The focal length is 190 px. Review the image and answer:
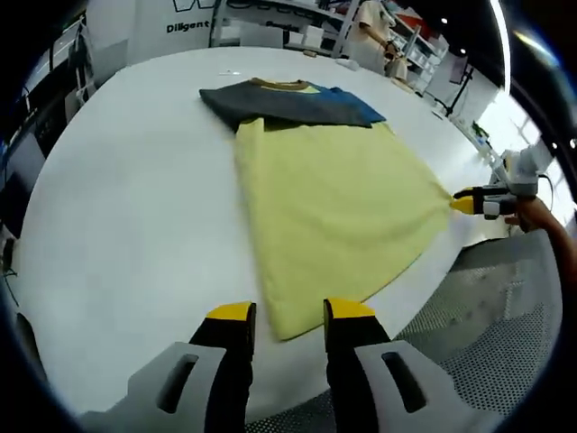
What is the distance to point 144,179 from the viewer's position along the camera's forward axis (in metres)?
0.154

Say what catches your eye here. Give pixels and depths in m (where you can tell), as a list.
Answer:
- garment [334,194]: 0.198 m
- white table [125,226]

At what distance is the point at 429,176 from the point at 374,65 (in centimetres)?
146.0

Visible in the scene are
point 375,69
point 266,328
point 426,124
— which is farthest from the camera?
point 375,69

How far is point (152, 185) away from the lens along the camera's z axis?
15.4 centimetres

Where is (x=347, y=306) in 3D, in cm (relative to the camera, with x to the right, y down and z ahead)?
(3.0, 5.0, 9.4)

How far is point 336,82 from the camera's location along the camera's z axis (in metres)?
0.493

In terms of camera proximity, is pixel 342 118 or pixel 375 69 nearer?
pixel 342 118

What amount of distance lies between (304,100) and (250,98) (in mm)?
102

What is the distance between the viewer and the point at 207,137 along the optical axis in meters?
0.208

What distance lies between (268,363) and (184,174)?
0.185 metres

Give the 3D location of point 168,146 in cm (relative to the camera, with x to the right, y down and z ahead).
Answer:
(-15.2, -8.5, 18.6)

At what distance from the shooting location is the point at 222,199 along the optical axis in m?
0.164

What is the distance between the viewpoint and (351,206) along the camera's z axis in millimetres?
196

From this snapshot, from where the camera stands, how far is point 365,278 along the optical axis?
153mm

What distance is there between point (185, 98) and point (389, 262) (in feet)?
1.319

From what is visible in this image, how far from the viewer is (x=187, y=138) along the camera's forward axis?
0.656ft

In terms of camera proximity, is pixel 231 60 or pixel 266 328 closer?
pixel 266 328
